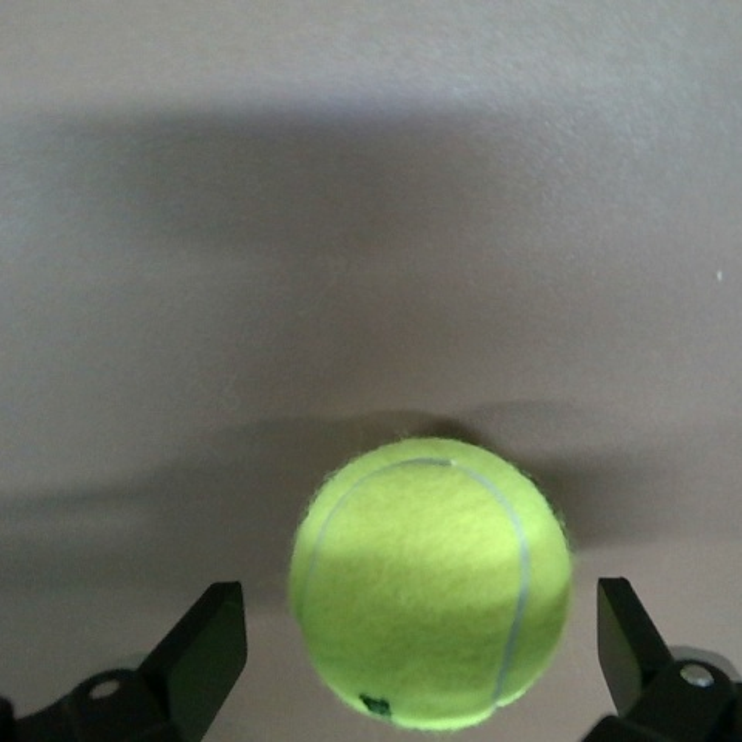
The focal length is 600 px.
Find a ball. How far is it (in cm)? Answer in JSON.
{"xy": [432, 565], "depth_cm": 12.3}
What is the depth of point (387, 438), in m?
0.168
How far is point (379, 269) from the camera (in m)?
0.152
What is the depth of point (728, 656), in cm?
20.5
